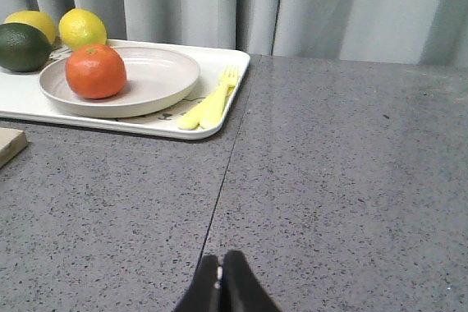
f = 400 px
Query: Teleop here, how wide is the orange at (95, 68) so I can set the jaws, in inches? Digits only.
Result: 2.7
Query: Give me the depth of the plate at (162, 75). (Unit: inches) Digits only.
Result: 22.4
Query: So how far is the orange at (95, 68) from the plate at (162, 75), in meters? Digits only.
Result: 0.118
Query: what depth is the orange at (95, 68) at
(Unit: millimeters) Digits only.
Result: 470
